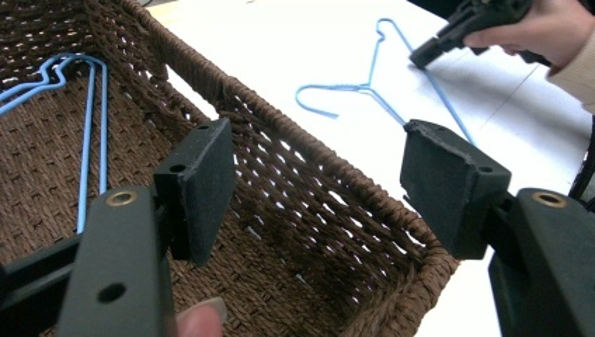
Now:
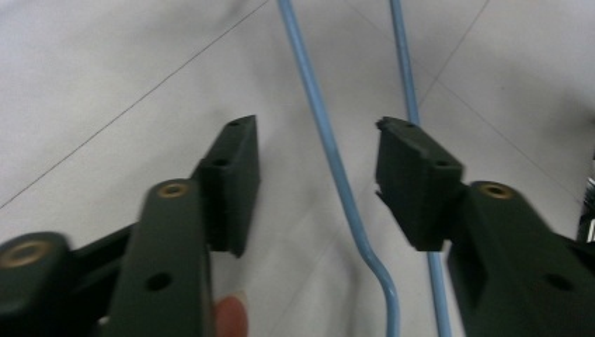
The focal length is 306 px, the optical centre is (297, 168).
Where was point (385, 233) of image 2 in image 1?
hidden
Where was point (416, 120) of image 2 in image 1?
[473, 141]
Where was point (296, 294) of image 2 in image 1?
hidden
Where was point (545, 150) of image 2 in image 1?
[546, 161]
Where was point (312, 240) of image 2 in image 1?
hidden
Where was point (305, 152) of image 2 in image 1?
hidden
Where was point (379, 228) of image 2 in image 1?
hidden
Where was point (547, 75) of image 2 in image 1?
[546, 131]
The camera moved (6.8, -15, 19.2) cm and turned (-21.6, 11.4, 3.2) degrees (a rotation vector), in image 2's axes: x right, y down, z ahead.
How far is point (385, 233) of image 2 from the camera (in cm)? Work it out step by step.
In image 1: hidden, so can't triangulate
Depth ≈ 12.9 cm
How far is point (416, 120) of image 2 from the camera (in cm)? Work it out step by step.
In image 1: (473, 141)
Lens distortion: small
Corrected for the turn = (473, 141) rotated by (21.6, -11.4, -3.2) degrees = (409, 14)
Disparity in y = 14 − 120 = -106 px
Pixels from centre = 14 − 168 = -154 px
Depth = (focal length × move down − pixels from centre × move ahead) ÷ disparity = (306 × (-15) − (-154) × 19.2) ÷ (-106) = (-4590 − (-2956.8)) ÷ (-106) = -1633.2 ÷ (-106) = 15.4 cm
